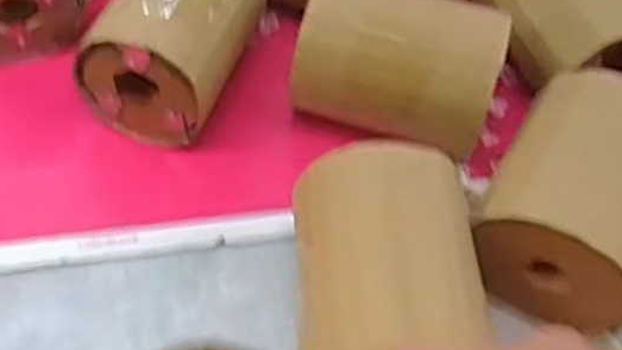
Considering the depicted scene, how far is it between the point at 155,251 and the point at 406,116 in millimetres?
163

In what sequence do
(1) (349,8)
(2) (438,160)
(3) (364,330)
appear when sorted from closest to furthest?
(3) (364,330) → (2) (438,160) → (1) (349,8)

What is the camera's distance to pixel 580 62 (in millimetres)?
491

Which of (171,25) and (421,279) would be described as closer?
(421,279)

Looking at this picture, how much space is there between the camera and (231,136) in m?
0.515

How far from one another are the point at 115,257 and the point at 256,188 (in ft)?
0.313

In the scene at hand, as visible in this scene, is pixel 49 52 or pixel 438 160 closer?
pixel 438 160

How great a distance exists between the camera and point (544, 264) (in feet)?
1.420

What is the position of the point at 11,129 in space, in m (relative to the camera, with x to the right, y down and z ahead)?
(-0.191, -0.028, 0.501)

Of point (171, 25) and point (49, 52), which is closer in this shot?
point (171, 25)

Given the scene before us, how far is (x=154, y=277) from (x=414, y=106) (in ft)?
0.574

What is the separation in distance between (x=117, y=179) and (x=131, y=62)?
8.3cm

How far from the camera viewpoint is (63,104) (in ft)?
1.683

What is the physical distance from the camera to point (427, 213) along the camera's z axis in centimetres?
39.4

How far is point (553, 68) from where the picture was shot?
51.1 cm

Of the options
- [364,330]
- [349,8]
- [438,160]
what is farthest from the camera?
[349,8]

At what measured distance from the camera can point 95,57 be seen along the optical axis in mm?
459

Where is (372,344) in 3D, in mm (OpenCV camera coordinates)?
(24, 70, 358)

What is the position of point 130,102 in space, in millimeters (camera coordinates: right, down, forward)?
(-109, -43, 484)

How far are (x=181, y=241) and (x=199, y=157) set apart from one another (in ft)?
0.210

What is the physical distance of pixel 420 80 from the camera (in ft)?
1.527

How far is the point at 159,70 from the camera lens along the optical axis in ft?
1.472

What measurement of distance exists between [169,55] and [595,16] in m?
0.244
